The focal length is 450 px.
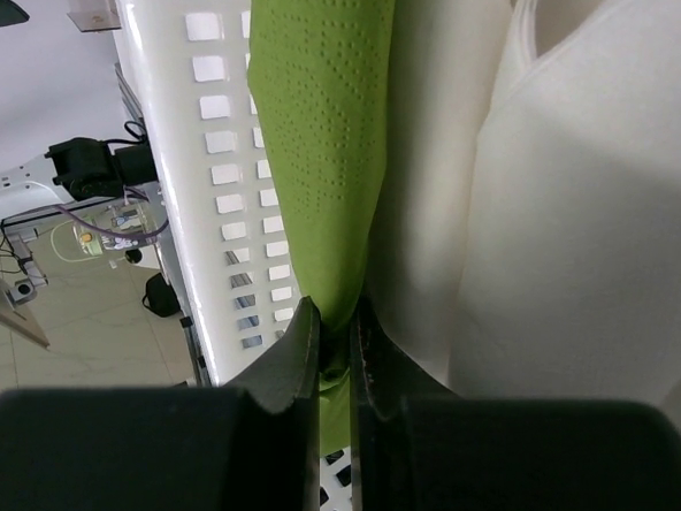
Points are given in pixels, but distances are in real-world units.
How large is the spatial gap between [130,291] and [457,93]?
3460mm

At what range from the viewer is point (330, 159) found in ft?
0.302

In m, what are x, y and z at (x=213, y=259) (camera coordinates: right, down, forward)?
(-0.049, 0.002, 0.175)

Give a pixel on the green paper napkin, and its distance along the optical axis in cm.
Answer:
[323, 113], 8.7 cm

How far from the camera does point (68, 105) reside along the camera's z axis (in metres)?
0.902

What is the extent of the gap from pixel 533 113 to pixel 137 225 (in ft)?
3.341

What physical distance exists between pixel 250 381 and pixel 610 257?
0.215 feet

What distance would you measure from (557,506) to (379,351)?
7.0cm

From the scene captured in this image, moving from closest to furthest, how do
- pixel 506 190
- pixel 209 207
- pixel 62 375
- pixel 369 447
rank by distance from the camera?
pixel 369 447 < pixel 506 190 < pixel 209 207 < pixel 62 375

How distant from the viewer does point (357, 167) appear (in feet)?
0.307

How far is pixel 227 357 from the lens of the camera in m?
0.197

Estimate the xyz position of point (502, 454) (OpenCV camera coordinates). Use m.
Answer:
(0.011, 0.013, 0.030)

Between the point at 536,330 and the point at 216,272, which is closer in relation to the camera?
the point at 536,330

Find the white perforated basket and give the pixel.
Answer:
(220,205)

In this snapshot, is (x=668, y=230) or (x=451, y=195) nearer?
(x=668, y=230)

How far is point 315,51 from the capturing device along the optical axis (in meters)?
0.082

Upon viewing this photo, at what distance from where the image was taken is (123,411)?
32 millimetres

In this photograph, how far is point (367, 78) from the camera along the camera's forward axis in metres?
0.084

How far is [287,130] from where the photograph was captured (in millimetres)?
94
